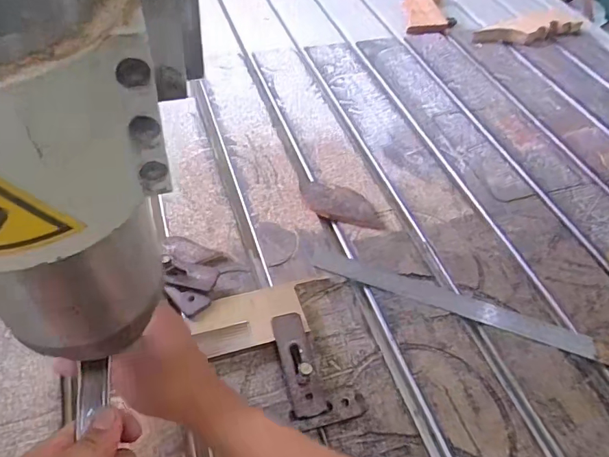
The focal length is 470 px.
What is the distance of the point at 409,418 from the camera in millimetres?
429

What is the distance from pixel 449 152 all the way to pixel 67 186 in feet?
1.96

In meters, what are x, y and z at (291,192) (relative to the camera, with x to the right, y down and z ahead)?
(-0.017, -0.046, 0.598)

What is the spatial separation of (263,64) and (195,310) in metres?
0.49

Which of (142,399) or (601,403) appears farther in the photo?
(601,403)

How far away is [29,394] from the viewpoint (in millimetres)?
409

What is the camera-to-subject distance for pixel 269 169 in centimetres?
62.3

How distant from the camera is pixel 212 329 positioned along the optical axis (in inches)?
17.96

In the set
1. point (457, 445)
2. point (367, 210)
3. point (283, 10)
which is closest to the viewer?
point (457, 445)

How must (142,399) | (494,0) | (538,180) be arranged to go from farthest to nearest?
(494,0), (538,180), (142,399)

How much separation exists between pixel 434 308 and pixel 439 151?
0.27 m

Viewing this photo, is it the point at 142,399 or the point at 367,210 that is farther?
the point at 367,210

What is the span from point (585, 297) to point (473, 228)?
0.460 feet

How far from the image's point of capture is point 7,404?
0.40m

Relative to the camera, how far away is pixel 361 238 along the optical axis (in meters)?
0.56

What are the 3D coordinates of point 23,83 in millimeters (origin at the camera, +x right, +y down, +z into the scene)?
(-85, -44, 138)

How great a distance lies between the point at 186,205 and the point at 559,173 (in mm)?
510

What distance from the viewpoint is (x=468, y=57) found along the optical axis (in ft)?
2.80

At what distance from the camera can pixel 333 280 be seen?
0.52 meters

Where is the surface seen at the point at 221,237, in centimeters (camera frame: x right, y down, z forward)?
(-9.8, 1.1, 54.2)

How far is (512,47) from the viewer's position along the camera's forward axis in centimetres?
89.1

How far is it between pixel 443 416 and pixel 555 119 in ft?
1.76
